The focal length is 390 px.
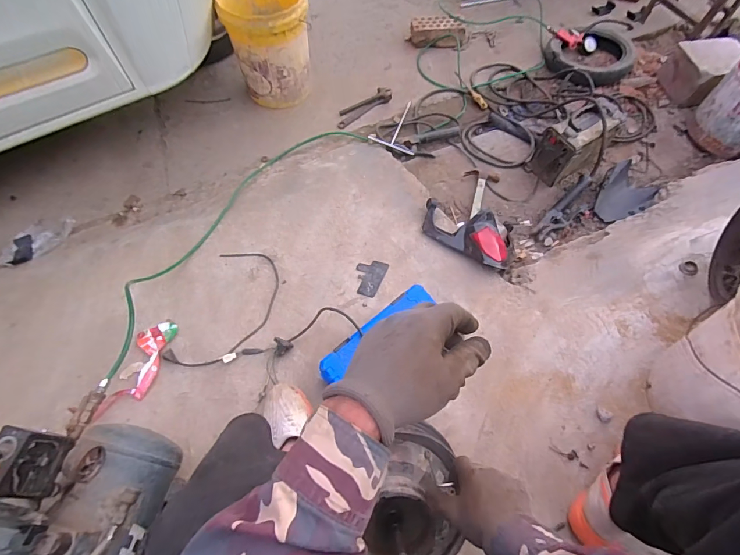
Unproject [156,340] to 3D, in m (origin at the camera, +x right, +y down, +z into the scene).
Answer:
(-0.525, 0.154, 0.968)

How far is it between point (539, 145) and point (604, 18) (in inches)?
34.86

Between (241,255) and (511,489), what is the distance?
0.91m

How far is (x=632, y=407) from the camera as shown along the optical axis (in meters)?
0.83

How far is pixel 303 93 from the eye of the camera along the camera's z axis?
1.51 m

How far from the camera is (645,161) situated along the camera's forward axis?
143.9cm

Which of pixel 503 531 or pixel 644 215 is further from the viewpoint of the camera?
pixel 644 215

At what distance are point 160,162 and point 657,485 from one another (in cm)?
159.0

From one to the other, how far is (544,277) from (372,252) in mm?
469

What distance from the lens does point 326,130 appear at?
4.875 ft

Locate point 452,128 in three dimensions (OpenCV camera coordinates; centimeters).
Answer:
(31.2, -56.6, 149.1)

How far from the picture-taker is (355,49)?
1.71m

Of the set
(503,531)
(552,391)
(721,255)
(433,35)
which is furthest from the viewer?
(433,35)

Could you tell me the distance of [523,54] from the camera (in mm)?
1670

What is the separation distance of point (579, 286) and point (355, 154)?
84.7 cm

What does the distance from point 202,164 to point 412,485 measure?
1.29 m

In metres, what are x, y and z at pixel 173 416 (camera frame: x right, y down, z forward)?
(-0.436, 0.308, 0.874)

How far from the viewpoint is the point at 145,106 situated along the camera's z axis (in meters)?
1.46

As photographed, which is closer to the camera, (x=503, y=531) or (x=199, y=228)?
(x=503, y=531)

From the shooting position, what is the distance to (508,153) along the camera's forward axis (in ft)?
4.73

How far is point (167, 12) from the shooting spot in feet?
3.51

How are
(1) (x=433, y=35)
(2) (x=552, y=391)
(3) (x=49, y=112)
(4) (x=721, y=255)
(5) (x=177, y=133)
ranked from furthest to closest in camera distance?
(1) (x=433, y=35) → (5) (x=177, y=133) → (3) (x=49, y=112) → (4) (x=721, y=255) → (2) (x=552, y=391)

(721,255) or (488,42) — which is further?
(488,42)
